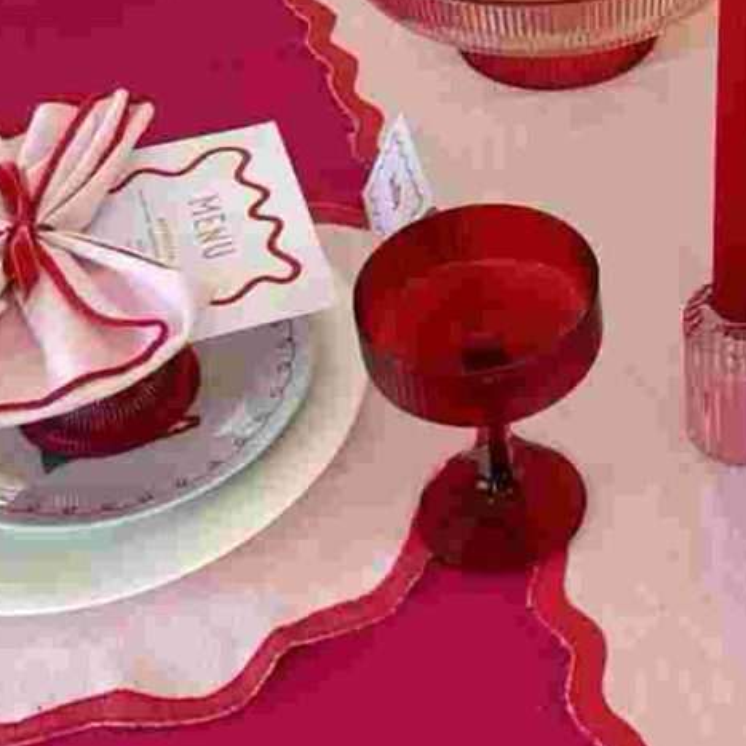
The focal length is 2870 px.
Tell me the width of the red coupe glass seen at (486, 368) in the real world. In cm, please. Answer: Approximately 8.8 centimeters.
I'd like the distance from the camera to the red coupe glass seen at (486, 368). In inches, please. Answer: Looks like 43.2 inches.
